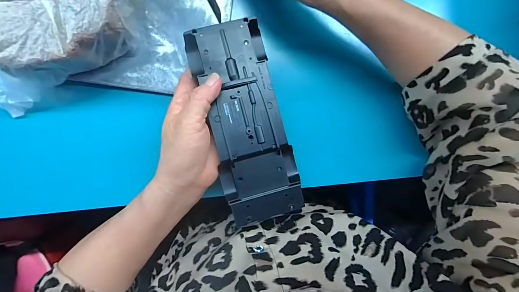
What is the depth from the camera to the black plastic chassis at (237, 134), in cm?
27.2
